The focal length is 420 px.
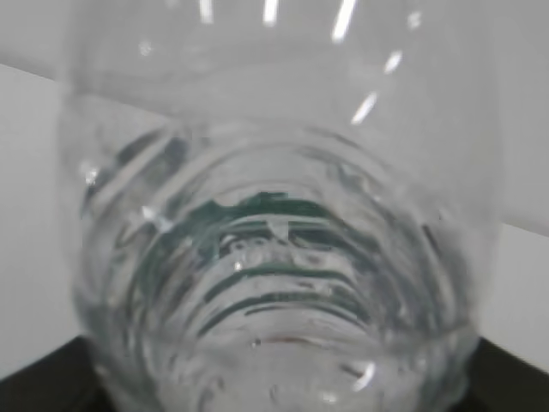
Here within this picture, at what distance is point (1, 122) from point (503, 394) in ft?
1.587

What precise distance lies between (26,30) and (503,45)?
46.9cm

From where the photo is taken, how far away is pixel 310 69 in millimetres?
366

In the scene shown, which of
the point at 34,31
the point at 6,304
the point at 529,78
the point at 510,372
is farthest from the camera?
the point at 34,31

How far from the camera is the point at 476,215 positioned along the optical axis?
0.415 m

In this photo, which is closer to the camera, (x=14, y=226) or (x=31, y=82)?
(x=14, y=226)

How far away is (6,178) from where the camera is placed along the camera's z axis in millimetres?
374

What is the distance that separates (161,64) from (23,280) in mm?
206

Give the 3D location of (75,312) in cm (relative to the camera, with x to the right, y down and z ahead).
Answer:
(-13.9, 8.5, 29.5)

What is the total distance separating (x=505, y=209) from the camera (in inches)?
17.45

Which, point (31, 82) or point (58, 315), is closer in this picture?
point (58, 315)

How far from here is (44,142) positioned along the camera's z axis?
1.354ft

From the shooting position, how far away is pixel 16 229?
34.0cm

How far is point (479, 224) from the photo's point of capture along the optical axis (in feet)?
1.357

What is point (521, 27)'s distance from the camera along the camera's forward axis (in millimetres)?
324

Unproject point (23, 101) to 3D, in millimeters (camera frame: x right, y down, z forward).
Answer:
(-268, -94, 450)

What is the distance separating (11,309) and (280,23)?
0.971ft

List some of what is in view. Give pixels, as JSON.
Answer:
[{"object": "clear ribbed bottle", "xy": [274, 258]}]
